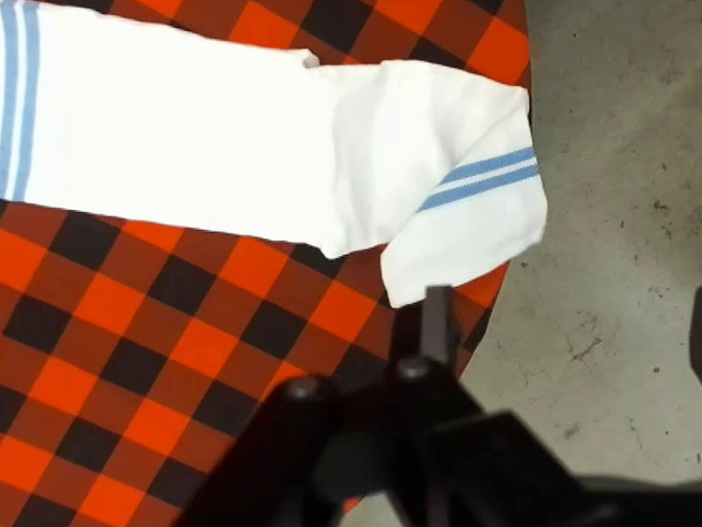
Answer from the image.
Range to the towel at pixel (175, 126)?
About 533 mm

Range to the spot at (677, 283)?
About 1319 mm

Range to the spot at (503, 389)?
About 1393 mm

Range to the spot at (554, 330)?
About 1356 mm

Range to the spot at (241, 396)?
About 592 mm

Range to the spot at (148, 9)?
About 517 mm

